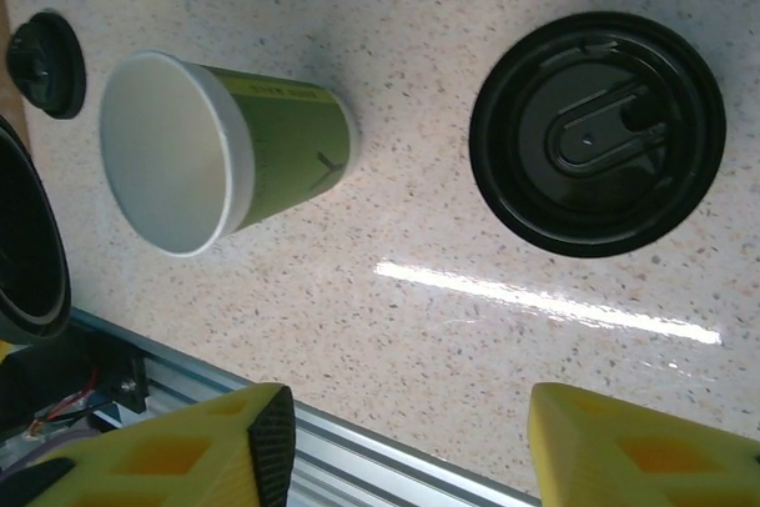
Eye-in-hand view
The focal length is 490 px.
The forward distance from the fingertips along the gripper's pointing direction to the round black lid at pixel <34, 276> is 8 centimeters.
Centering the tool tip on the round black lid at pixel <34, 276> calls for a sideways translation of 14 centimeters left.
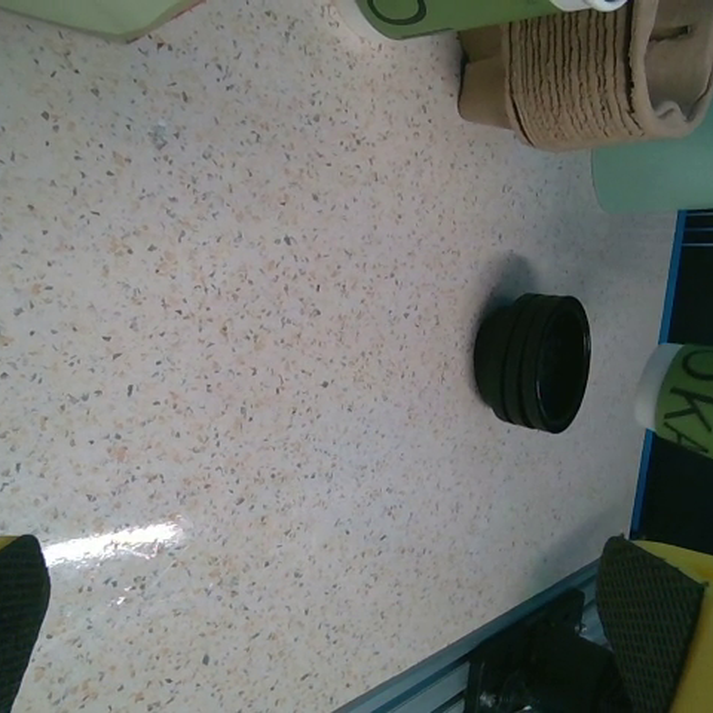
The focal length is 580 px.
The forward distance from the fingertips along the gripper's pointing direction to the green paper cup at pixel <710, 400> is 23 centimeters.
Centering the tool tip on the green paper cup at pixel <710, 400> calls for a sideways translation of 24 centimeters right.
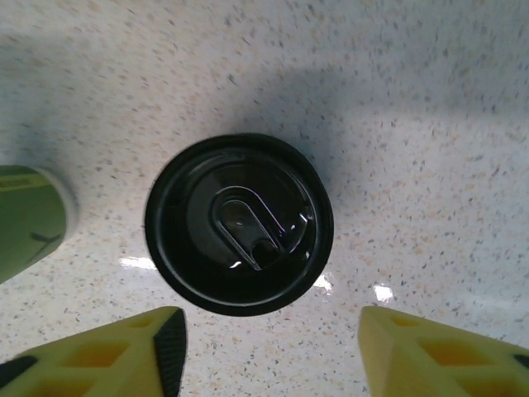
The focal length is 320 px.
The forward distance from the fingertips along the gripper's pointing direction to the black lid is 9 centimeters.
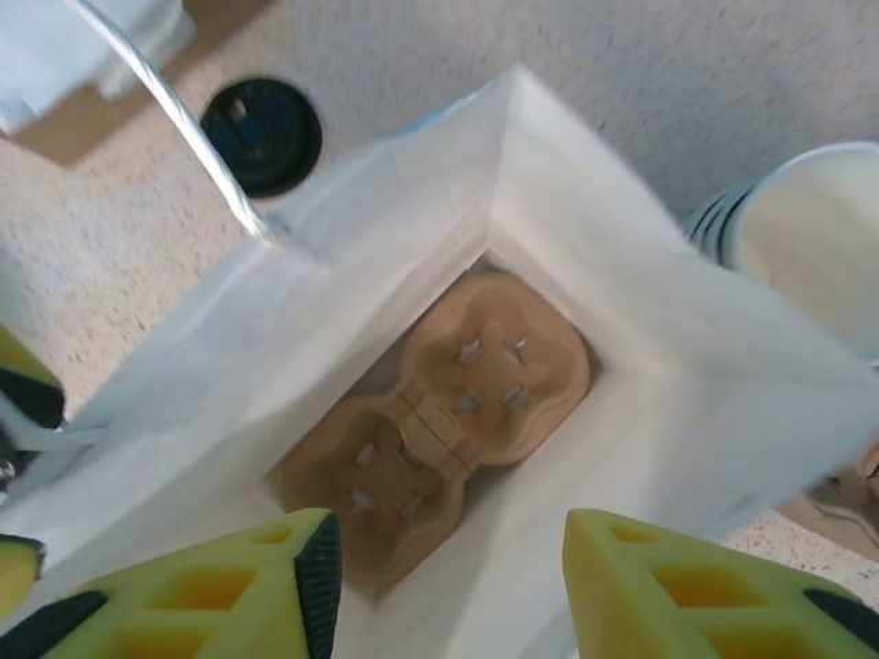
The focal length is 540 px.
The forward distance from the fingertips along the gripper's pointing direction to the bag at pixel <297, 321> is 10 centimeters.
